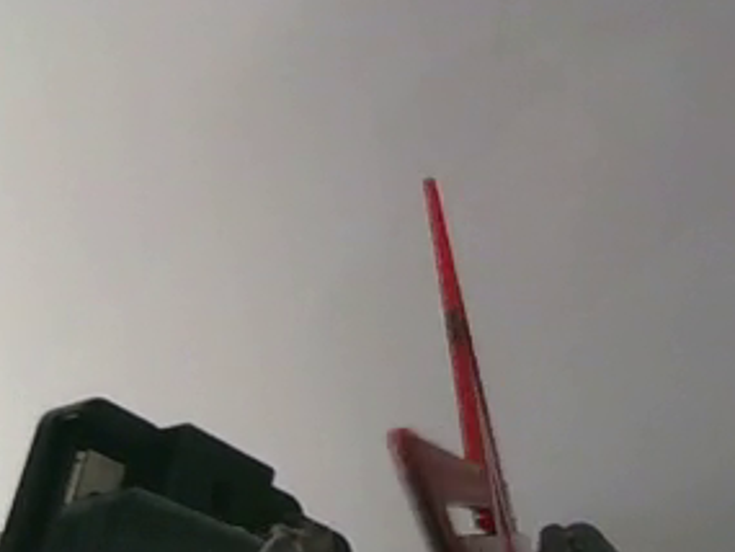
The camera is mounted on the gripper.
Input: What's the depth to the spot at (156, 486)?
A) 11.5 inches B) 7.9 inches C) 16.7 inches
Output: B)
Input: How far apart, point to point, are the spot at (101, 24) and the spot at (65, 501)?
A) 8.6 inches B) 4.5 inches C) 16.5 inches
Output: C)
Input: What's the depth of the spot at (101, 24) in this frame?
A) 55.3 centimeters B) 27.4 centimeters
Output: A)
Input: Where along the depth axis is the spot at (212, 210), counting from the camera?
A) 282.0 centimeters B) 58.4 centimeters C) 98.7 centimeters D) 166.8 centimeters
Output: B)
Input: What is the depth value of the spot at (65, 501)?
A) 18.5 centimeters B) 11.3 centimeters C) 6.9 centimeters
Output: A)
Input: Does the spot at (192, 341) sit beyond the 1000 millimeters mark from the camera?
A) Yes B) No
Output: B)
